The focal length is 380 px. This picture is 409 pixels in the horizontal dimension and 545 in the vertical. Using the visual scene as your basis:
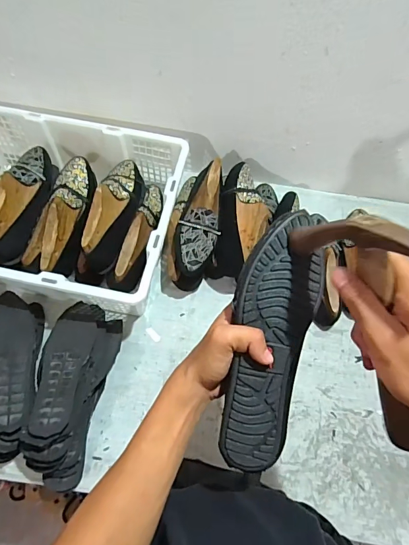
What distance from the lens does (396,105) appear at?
66.5cm

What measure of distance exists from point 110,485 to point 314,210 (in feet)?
2.360

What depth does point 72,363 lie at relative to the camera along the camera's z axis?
2.072ft

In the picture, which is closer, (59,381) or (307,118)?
(59,381)

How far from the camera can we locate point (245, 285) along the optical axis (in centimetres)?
36.7

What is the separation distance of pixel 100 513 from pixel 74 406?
0.920ft

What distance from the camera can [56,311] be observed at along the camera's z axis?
2.462 feet

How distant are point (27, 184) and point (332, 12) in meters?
0.571

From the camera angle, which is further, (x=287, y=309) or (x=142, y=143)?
(x=142, y=143)

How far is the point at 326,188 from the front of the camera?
885 mm

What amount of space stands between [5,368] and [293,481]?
514 millimetres

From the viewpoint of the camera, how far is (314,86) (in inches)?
25.61

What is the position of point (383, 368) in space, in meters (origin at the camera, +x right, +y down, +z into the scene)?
(0.125, 0.067, 0.267)

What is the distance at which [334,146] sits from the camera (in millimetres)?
774

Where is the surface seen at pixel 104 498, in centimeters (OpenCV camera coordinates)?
(-8.9, 20.1, 34.0)

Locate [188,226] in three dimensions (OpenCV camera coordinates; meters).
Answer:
(-0.030, -0.085, 0.709)

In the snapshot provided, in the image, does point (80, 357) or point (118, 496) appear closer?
point (118, 496)

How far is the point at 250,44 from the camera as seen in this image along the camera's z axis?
0.616 meters

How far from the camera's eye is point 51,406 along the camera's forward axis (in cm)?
57.5

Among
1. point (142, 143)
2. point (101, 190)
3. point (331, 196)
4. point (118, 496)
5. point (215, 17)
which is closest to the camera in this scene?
point (118, 496)

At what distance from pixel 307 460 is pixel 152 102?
0.703m

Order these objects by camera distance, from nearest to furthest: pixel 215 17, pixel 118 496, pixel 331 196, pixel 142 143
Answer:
pixel 118 496, pixel 215 17, pixel 142 143, pixel 331 196

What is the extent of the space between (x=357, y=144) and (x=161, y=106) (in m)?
0.394
